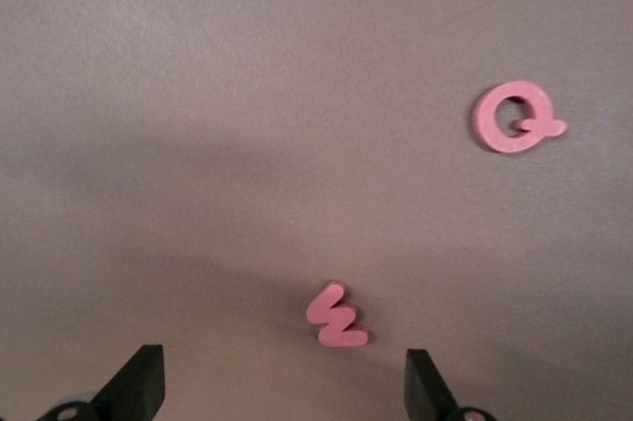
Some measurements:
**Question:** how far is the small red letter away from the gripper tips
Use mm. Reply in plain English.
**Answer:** Roughly 52 mm.

